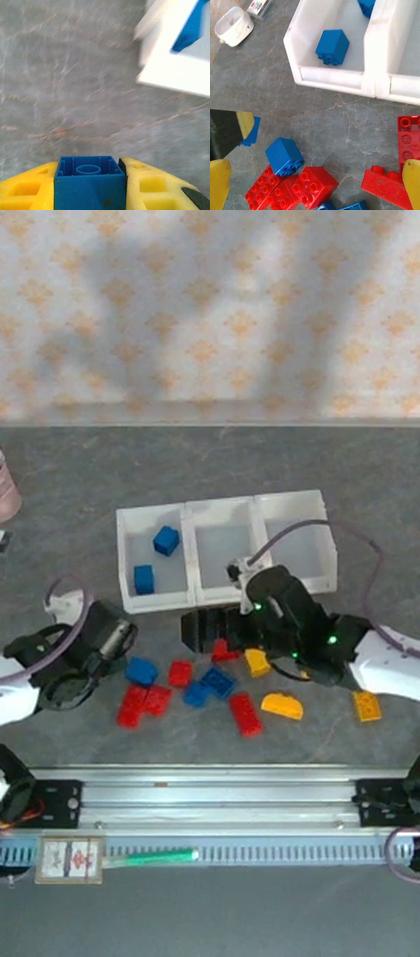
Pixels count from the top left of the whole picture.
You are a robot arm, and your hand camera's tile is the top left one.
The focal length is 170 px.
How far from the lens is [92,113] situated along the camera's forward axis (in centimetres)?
16.0

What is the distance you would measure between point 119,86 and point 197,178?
120 millimetres

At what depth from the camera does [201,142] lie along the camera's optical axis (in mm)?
186

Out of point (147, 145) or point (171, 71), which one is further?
point (147, 145)

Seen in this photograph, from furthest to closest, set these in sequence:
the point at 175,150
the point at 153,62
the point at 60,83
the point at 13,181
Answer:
the point at 175,150 → the point at 60,83 → the point at 153,62 → the point at 13,181

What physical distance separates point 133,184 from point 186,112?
0.466 feet

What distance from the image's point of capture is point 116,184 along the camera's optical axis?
0.234ft

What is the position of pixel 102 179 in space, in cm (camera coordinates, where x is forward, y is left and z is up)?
(7.2, 0.1, -3.1)

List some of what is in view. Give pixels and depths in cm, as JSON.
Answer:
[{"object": "grey stone-patterned table", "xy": [39, 88], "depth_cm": 15.0}, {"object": "small blue plastic brick", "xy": [89, 186], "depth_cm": 7.0}]

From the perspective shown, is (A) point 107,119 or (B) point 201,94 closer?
(A) point 107,119

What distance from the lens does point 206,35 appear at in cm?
20.2

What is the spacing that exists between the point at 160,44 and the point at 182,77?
3.9cm

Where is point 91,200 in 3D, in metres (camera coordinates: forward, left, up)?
(0.071, 0.006, -0.040)

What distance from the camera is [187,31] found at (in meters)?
0.16

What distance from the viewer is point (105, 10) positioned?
178mm

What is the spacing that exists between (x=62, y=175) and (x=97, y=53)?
12.6cm

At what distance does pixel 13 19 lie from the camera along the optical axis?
0.498 feet

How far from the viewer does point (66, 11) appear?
0.546ft
